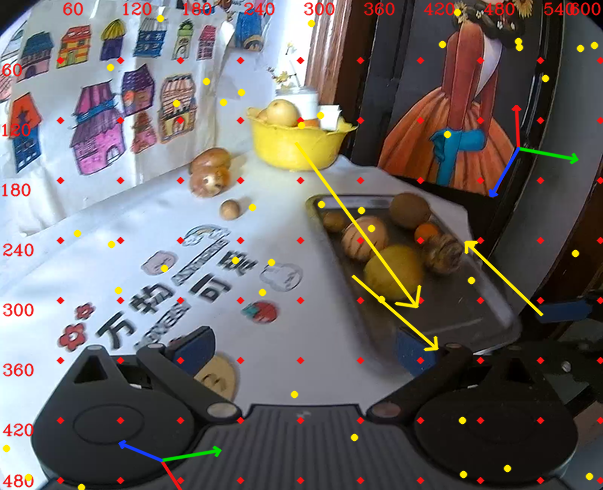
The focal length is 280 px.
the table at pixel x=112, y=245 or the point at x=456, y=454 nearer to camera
The point at x=456, y=454
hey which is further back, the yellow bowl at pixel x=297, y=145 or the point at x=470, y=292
The yellow bowl at pixel x=297, y=145
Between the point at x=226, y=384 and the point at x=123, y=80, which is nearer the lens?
The point at x=226, y=384
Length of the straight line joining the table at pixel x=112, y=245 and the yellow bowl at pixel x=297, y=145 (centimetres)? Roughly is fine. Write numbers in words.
Thirty-three centimetres
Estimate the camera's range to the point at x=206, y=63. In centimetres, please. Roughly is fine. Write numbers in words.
Thirty-four centimetres
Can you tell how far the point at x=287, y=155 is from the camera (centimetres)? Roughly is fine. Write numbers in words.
Forty-seven centimetres
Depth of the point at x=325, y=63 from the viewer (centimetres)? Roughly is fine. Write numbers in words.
Forty-nine centimetres
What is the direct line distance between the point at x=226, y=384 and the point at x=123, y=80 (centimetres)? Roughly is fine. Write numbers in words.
Thirty-five centimetres
